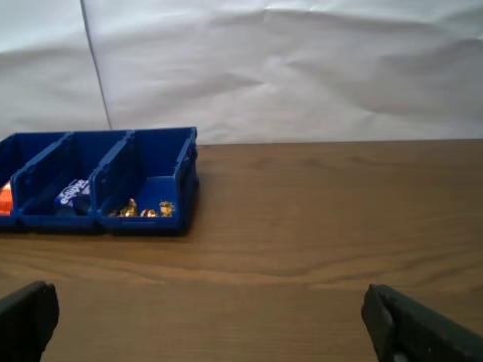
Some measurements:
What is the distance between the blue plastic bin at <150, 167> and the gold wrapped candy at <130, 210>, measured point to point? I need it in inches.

4.2 inches.

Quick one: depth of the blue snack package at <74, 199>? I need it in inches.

16.9 inches.

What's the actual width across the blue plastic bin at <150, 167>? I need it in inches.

5.1 inches.

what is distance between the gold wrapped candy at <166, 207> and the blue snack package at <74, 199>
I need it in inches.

4.8 inches.

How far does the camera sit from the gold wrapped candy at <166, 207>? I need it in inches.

16.6 inches.

